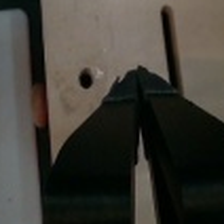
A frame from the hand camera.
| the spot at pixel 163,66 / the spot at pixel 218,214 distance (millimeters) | 131 |
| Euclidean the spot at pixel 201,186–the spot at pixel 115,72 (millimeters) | 125 |
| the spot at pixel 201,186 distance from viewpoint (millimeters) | 75 |
